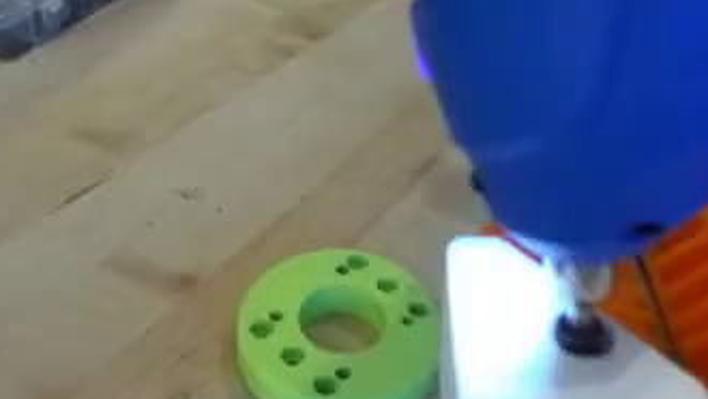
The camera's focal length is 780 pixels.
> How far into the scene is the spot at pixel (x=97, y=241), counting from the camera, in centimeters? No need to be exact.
39 centimeters
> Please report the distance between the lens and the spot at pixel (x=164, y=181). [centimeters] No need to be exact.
43 centimeters
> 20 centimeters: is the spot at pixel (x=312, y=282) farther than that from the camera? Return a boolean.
true
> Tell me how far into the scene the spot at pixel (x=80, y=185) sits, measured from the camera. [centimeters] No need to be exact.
42 centimeters
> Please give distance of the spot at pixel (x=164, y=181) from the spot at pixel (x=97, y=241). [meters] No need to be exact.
0.05 meters
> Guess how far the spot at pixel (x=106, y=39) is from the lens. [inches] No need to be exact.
21 inches
